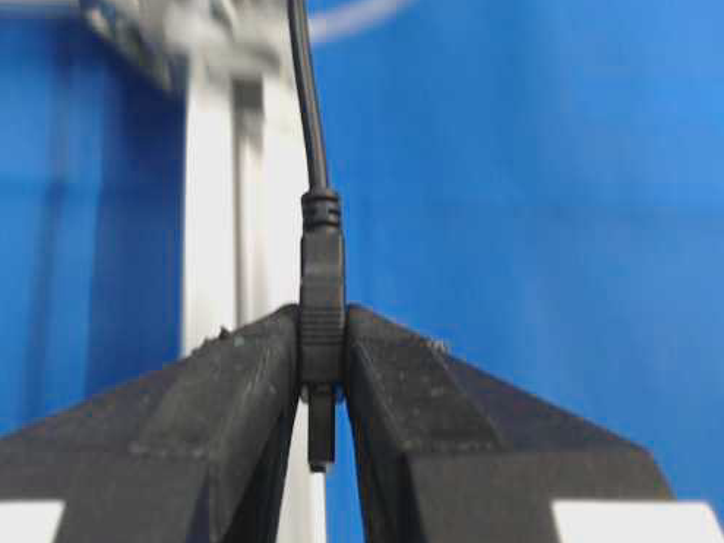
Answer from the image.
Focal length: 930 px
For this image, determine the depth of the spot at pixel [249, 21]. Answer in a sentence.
That's 23.4 cm.
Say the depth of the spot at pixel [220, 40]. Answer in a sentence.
The depth is 23.2 cm.
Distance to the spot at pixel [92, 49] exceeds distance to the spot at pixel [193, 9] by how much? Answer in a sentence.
The spot at pixel [92, 49] sits 3.8 cm further back.
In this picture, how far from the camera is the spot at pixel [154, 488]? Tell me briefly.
Maybe 7.1 cm.
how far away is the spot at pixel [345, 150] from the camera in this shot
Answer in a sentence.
It's 26.3 cm away.
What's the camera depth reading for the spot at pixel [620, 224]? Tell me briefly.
26.8 cm or so.
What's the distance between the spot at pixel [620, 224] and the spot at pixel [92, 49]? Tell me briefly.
Close to 15.8 cm.
